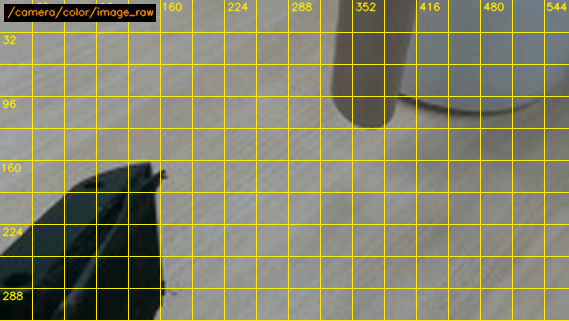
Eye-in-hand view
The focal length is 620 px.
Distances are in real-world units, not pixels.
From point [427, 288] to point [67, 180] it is 10 cm.
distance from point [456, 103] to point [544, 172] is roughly 3 cm
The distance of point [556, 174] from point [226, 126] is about 10 cm.
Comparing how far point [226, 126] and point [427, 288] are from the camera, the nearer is point [427, 288].
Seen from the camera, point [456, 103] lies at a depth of 18 cm.
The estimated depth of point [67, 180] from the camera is 17 cm.
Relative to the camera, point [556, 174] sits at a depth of 17 cm.
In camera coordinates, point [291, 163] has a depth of 17 cm.
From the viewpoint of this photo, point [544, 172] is 17 cm away.
